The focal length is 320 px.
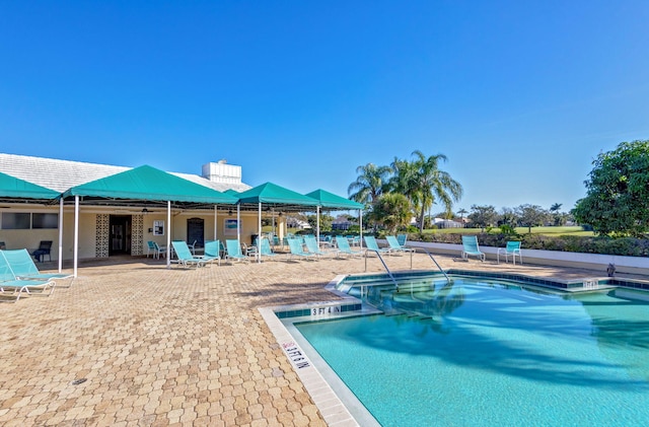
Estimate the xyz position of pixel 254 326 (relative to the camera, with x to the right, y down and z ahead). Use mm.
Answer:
(-1121, 1790, 5016)

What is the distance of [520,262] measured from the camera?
13.4m

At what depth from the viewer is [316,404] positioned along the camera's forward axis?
2.78 m

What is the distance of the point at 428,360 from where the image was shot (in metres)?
4.61

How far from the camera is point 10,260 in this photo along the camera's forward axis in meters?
7.39

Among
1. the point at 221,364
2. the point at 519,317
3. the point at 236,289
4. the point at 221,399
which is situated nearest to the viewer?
the point at 221,399

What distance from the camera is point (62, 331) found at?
4.74 metres

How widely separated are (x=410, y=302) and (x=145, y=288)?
6633 mm

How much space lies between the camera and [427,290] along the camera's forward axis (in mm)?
9281

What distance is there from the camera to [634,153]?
1152 centimetres

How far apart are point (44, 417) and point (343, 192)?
108ft

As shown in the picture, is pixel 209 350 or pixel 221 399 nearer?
pixel 221 399

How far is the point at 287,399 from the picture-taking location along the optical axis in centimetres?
287

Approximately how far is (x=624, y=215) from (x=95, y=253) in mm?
23223

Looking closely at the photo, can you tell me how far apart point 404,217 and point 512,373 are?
20707 millimetres

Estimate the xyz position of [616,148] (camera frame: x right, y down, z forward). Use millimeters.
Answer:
(11221, -2498, 12141)

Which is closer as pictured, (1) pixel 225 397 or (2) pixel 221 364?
(1) pixel 225 397

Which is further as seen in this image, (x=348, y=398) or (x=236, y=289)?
(x=236, y=289)

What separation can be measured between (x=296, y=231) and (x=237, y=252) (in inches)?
850

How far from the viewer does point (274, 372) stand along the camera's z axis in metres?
3.40

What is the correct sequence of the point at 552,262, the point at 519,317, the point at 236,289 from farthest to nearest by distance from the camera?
the point at 552,262, the point at 236,289, the point at 519,317

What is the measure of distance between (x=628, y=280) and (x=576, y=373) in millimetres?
7341

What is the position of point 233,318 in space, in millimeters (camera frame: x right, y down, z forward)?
(-1547, 1797, 5375)
